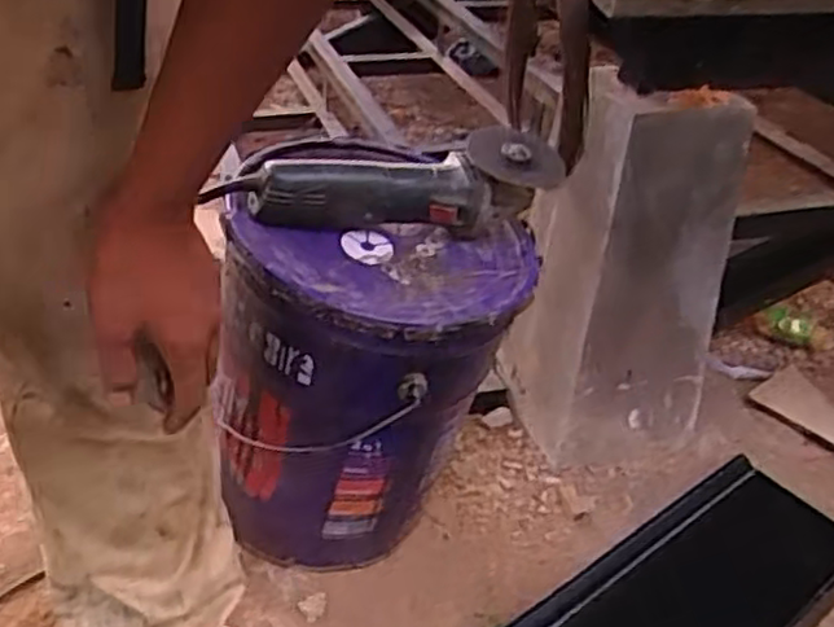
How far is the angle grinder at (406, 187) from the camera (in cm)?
83.4
